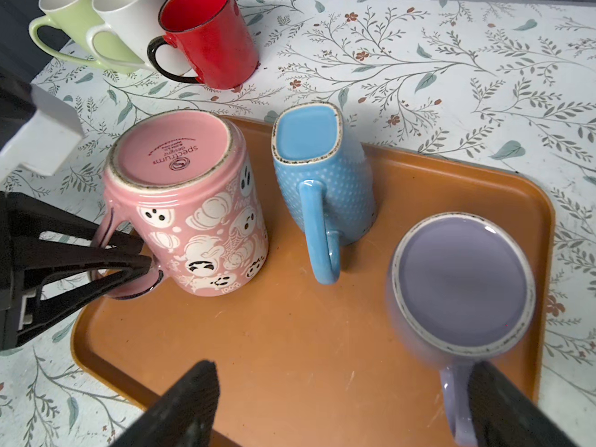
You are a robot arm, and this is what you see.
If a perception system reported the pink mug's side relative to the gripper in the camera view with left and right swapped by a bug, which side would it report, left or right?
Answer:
Right
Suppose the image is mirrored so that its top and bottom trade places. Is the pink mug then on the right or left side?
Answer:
Left
